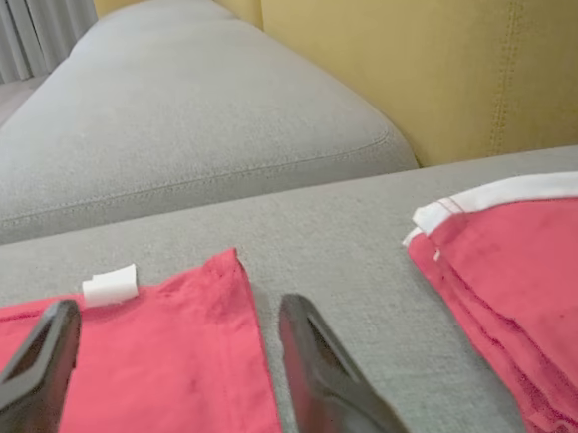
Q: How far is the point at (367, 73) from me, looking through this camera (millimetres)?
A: 725 millimetres
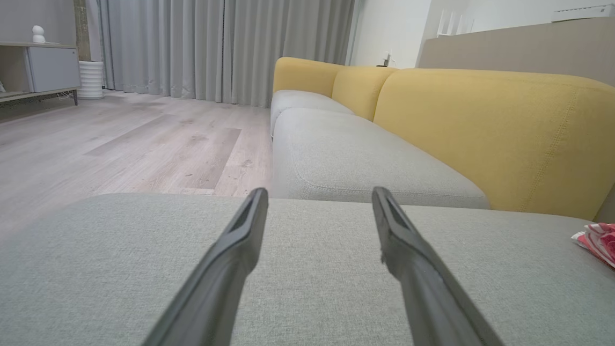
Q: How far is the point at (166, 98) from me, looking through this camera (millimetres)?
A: 3217 millimetres
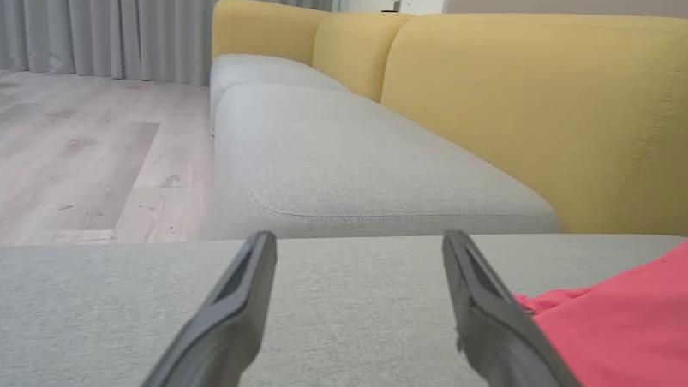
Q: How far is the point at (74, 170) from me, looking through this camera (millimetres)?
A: 1449 millimetres
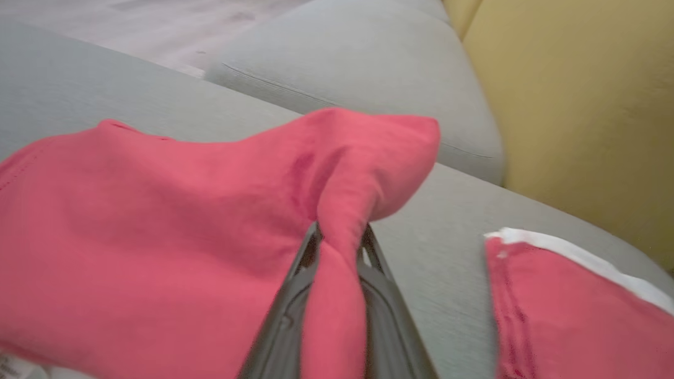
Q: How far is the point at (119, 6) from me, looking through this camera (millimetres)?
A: 1447 millimetres
